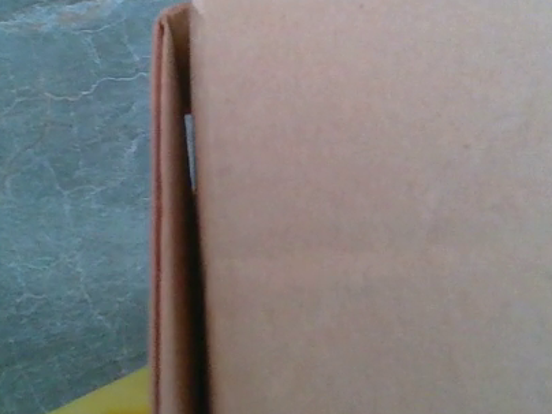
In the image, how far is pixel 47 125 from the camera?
168 mm

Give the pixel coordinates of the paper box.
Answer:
(409, 222)

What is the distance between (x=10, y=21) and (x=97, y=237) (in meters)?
0.079

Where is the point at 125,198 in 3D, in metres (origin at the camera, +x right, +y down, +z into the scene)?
(-0.052, -0.003, 0.179)

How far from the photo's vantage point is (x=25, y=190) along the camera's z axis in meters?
0.160

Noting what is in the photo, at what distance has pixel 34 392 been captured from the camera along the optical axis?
0.497 ft

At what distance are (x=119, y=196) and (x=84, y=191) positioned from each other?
0.49 inches

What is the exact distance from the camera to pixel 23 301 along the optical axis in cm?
15.4

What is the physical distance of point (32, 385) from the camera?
0.151m

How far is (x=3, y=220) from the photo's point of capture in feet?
0.509

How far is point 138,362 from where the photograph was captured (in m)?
0.171

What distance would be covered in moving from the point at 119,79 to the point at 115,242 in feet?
0.195

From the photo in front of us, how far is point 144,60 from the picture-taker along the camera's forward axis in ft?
0.639

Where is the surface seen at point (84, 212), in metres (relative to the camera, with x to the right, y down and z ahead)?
(-0.063, 0.002, 0.170)
